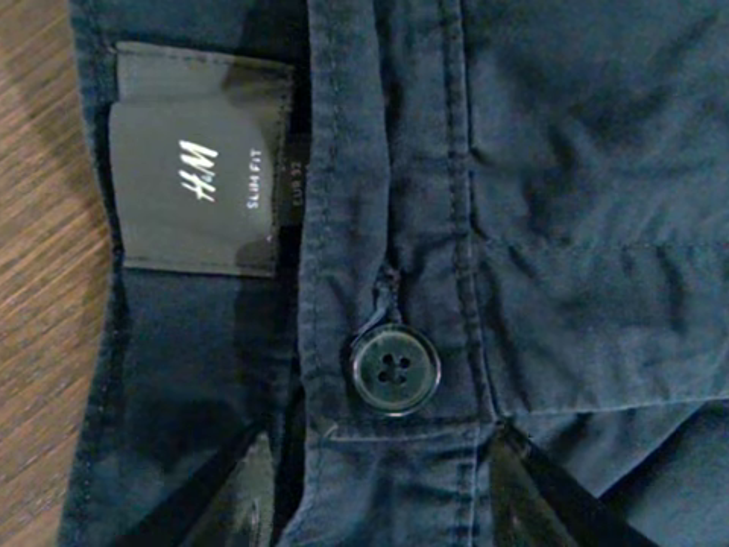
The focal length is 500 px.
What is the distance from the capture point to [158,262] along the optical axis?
0.317ft

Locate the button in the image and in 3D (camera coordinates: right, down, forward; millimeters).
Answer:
[394, 371], at (6, 20, 100)

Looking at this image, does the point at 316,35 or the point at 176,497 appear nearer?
the point at 176,497

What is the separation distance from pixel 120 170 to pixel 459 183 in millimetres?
67

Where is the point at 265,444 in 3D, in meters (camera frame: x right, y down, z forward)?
(-0.018, 0.031, 0.090)

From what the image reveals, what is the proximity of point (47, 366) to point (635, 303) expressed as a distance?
0.131 metres

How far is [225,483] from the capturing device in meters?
0.071

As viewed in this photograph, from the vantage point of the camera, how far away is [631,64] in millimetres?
114

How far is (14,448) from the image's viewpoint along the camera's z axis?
10.2 centimetres

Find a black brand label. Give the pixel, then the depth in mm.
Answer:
(198, 180), 93 mm

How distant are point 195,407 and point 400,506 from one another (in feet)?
0.154

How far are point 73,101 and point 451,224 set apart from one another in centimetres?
8.0

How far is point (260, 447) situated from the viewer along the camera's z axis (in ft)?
0.289

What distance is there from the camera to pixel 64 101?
98 millimetres

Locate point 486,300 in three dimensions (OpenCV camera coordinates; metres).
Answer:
(0.027, 0.006, 0.108)

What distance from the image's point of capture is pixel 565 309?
11.2 cm

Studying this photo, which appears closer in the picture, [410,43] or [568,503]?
[568,503]

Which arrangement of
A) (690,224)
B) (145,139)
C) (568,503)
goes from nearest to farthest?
(568,503) → (145,139) → (690,224)

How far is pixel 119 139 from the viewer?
3.62 inches
